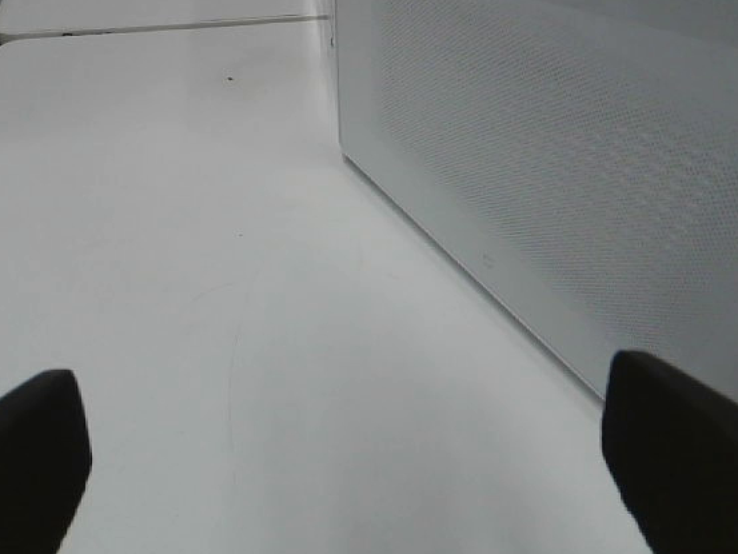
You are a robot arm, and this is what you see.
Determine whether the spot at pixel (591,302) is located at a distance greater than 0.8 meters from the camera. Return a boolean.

false

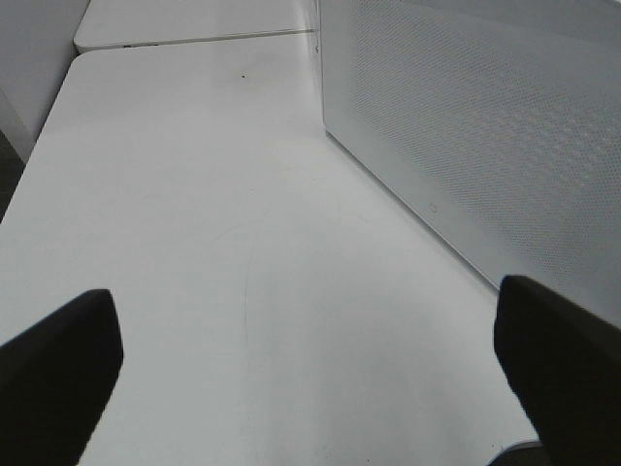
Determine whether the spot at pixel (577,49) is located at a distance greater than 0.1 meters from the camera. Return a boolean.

true

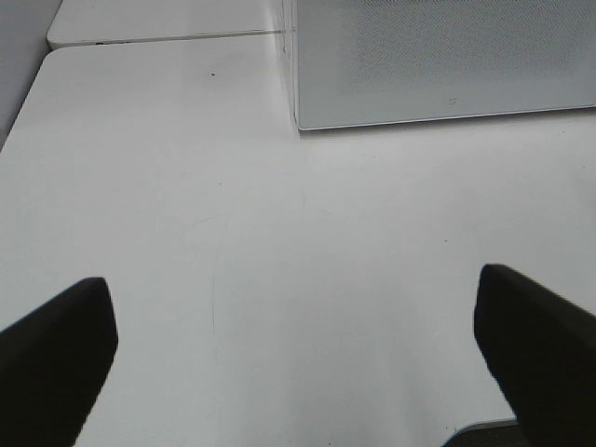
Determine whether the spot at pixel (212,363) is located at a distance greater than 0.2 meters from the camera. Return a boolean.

true

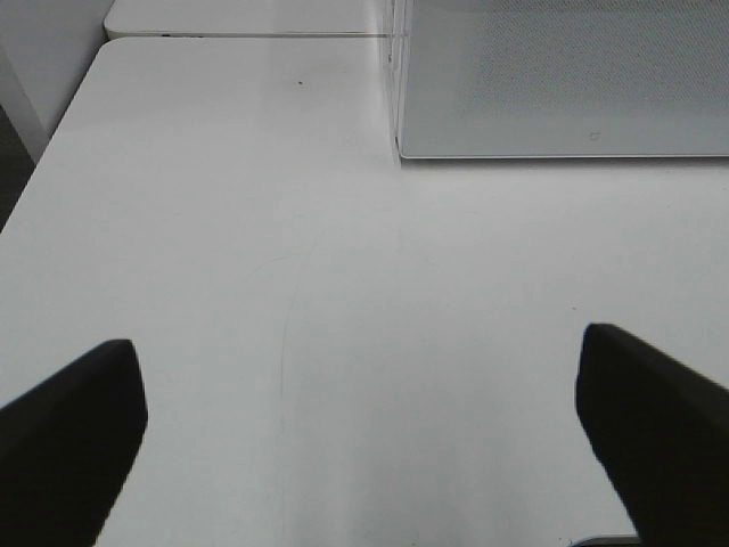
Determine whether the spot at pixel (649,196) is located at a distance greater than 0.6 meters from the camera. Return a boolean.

false

